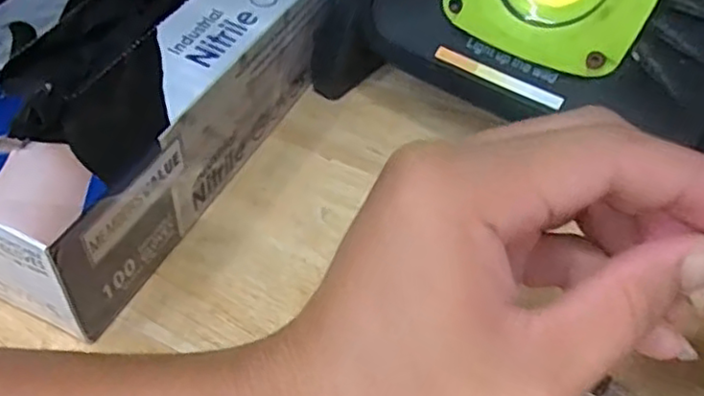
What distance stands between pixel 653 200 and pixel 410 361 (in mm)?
75

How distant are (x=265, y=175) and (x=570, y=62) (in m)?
0.144

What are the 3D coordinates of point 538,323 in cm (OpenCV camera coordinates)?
(4.5, 3.2, 16.7)

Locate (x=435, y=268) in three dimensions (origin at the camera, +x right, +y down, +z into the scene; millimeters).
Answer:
(19, 17, 159)

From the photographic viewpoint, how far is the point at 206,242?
0.294 meters

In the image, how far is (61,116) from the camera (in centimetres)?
24.5

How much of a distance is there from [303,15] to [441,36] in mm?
70

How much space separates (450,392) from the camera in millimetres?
158

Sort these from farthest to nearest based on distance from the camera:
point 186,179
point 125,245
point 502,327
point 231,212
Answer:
point 231,212 > point 186,179 > point 125,245 > point 502,327

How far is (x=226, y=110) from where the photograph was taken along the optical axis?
0.968 feet

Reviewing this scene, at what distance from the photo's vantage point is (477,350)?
0.158 m

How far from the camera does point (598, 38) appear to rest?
28.4 cm

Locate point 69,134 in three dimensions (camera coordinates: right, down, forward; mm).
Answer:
(-107, -24, 242)

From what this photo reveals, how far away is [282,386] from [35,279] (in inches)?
4.37

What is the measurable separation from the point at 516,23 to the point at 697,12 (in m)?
0.068

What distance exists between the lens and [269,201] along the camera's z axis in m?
0.314

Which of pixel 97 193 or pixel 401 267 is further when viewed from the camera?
pixel 97 193

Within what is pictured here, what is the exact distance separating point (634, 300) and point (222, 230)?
18.2 centimetres

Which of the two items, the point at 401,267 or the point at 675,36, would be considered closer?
the point at 401,267

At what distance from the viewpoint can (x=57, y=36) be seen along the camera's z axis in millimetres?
285

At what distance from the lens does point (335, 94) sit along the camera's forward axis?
360mm

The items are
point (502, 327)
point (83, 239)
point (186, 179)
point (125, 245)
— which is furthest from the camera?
point (186, 179)
